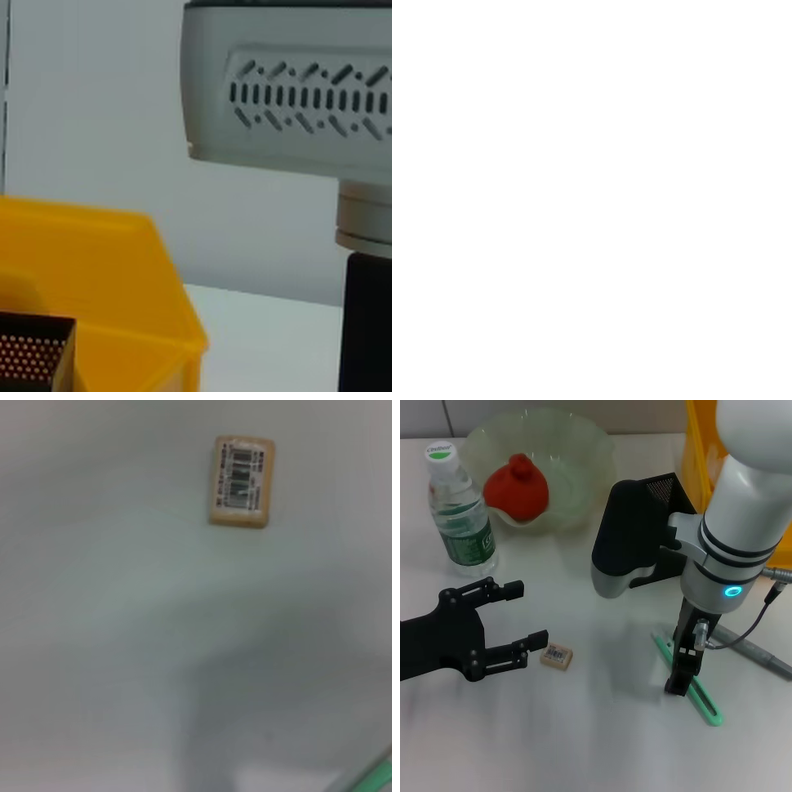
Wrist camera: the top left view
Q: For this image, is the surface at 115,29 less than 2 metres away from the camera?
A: yes
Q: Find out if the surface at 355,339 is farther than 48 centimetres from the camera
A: no
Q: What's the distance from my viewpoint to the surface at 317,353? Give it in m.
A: 0.723 metres, roughly.
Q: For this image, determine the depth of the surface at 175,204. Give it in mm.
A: About 904 millimetres.
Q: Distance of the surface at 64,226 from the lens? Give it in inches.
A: 21.0 inches or so.
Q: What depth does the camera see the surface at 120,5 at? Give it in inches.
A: About 35.0 inches.
